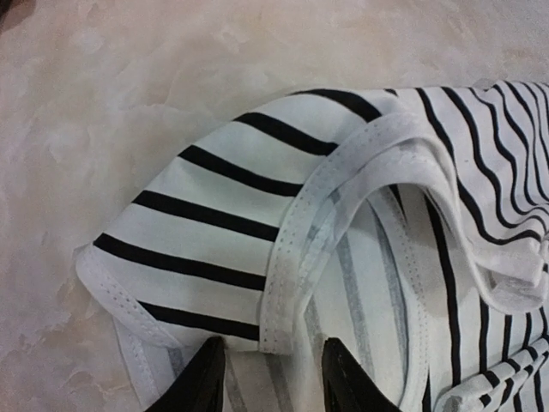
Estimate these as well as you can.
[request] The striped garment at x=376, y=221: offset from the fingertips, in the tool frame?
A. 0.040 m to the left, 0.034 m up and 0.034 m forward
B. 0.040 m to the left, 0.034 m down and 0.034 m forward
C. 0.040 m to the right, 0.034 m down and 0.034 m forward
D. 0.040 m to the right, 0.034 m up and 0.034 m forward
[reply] D
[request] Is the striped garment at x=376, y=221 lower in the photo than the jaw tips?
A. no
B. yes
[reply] A
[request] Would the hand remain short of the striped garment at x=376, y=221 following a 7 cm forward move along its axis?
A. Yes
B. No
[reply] B
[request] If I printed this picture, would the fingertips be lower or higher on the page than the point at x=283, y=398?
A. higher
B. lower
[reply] A
